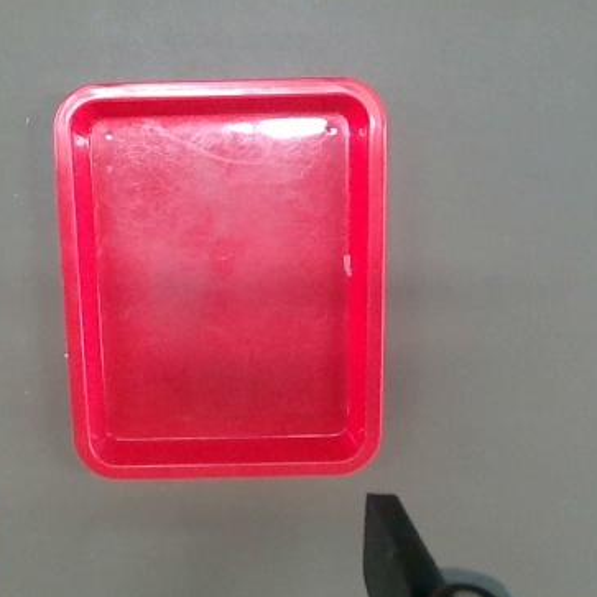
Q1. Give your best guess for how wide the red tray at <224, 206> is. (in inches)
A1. 10.4 in

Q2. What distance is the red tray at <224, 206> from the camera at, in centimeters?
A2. 54.5 cm

